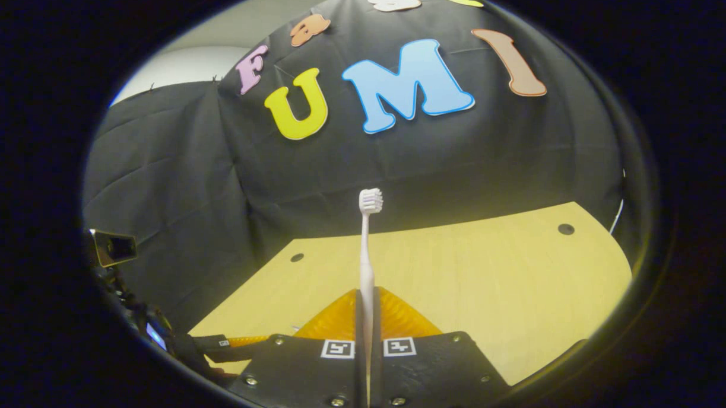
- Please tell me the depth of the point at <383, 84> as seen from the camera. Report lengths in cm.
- 48.9 cm
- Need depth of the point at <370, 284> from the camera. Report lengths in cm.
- 13.3 cm
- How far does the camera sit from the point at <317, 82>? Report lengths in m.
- 0.582 m
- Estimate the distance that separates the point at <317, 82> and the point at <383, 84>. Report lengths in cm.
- 27.7 cm
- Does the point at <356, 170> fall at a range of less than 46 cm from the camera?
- no
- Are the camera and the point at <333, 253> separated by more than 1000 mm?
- no
